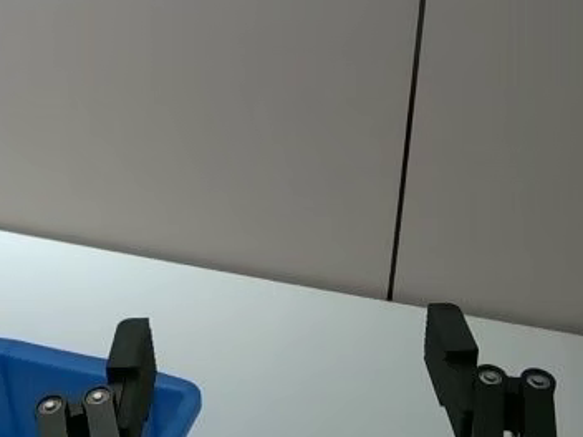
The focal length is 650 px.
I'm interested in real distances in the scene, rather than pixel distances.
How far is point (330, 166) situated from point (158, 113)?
0.532 feet

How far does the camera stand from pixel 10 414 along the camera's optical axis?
412 mm

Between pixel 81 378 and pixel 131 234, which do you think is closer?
pixel 81 378

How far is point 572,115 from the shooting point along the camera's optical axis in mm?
484

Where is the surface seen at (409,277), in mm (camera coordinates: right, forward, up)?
(103, 582, -51)

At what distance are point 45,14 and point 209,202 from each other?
0.740 ft

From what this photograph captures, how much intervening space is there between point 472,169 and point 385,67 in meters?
0.11

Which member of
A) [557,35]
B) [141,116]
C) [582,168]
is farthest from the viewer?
[141,116]

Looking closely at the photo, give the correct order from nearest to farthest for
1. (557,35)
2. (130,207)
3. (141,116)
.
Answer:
(557,35)
(141,116)
(130,207)

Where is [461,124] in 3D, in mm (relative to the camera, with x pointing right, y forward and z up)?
(132, 509, 74)

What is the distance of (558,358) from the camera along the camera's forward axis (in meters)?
0.53

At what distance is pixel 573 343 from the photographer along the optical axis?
0.55m

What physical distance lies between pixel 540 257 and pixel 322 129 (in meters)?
0.21

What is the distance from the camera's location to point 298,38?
513mm

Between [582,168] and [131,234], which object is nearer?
[582,168]

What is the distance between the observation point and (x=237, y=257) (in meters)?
0.62

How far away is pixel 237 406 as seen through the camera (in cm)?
47.0

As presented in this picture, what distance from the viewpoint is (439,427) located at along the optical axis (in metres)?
0.46

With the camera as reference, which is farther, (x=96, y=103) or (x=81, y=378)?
(x=96, y=103)

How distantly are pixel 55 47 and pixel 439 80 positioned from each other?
13.43 inches

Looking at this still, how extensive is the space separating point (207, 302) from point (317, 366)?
4.71 inches

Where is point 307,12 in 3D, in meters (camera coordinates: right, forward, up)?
(0.012, 0.501, 0.162)

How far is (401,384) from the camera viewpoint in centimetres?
49.7
